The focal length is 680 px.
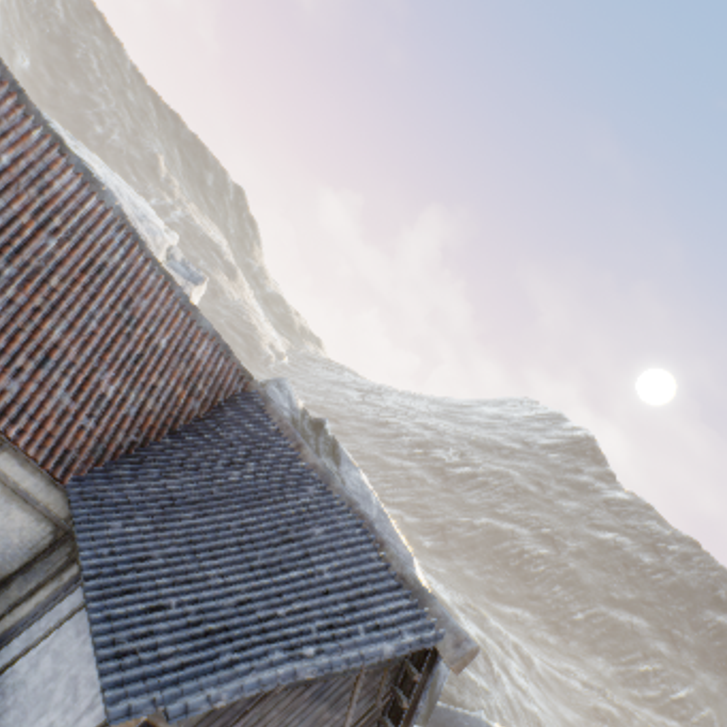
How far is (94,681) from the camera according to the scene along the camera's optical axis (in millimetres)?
8544

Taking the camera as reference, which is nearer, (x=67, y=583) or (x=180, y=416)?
(x=67, y=583)

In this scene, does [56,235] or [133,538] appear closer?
[133,538]

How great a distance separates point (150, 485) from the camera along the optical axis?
1054 cm

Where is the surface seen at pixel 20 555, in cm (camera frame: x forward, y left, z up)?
(1051, 515, -286)

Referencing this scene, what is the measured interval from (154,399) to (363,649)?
19.6ft

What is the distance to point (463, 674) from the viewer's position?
44339mm

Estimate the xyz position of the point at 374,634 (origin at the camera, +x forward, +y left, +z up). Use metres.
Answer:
(8.37, -0.13, -3.23)

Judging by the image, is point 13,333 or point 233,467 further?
point 233,467

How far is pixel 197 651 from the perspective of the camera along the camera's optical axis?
7.77 metres

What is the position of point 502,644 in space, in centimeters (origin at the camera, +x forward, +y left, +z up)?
(6467, -1290, -2595)

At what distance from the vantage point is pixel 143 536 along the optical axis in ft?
30.9

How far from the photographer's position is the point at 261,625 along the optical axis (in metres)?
8.27

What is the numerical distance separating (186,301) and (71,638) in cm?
613

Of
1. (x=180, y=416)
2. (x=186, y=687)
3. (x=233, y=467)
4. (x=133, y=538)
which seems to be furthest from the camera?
(x=180, y=416)

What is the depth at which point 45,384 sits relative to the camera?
10.1 metres

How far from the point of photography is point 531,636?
80942 millimetres

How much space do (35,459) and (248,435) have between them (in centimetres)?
362

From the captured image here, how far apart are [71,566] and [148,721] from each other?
3.65m

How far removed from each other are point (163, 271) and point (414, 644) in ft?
25.9

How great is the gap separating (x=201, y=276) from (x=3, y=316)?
22.7 m

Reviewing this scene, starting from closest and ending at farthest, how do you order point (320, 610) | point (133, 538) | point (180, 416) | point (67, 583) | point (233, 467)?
point (320, 610) → point (133, 538) → point (67, 583) → point (233, 467) → point (180, 416)

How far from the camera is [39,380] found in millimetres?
10092
